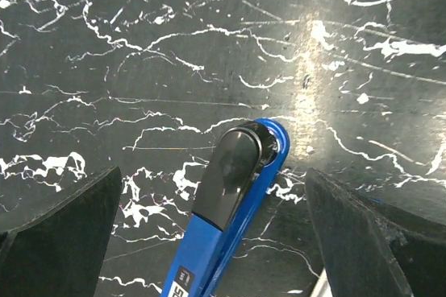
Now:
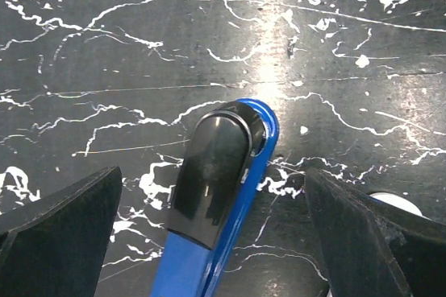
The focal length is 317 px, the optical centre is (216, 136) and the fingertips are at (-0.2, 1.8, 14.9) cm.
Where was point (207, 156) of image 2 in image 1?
[227, 160]
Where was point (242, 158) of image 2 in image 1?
[253, 164]
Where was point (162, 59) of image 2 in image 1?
[202, 80]
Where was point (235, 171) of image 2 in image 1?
[247, 173]
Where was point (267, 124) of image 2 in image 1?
[279, 140]
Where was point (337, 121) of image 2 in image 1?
[337, 144]
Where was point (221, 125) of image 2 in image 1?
[240, 137]
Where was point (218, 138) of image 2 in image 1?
[237, 147]
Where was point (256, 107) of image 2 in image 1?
[272, 126]
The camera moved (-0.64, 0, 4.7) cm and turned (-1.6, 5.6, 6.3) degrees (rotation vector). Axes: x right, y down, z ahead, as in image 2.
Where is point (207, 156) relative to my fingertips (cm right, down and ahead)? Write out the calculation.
Match in image 1: (227, 160)
Lens distortion: small
Without the rotation = (227, 160) rotated by (1.6, -5.6, -6.3) degrees = (198, 151)
Shift in x = 198 - 207 = -9 px, too small to triangulate
Depth ≈ 13.4 cm
Right of the camera = (x - centre x) * depth / focal length = (207 - 216) * 13.4 / 317 = -0.4 cm
Down from the camera = (y - centre y) * depth / focal length = (156 - 136) * 13.4 / 317 = 0.8 cm
From the fingertips = (right, down, depth) - fingertips = (-0.4, 0.8, 13.4) - (-0.2, 1.8, 14.9) = (-0.2, -1.0, -1.5) cm
Between the fingers? no
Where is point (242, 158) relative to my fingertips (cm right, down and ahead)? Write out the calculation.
Match in image 1: (253, 164)
Lens distortion: small
Without the rotation = (253, 164) rotated by (1.6, -5.6, -6.3) degrees = (224, 152)
Shift in x = 224 - 242 = -18 px
Pixels from centre = 224 - 216 = 8 px
Depth = (focal length * move right - pixels from centre * move ahead) / shift = (317 * (-0.64) - 8 * 4.7) / (-18) = (-202.88 - 37.6) / (-18) = -240.48 / (-18) = 13.4 cm
Right of the camera = (x - centre x) * depth / focal length = (242 - 216) * 13.4 / 317 = 1.1 cm
Down from the camera = (y - centre y) * depth / focal length = (158 - 136) * 13.4 / 317 = 0.9 cm
From the fingertips = (right, down, depth) - fingertips = (1.1, 0.9, 13.4) - (-0.2, 1.8, 14.9) = (1.3, -0.9, -1.5) cm
Between the fingers? maybe
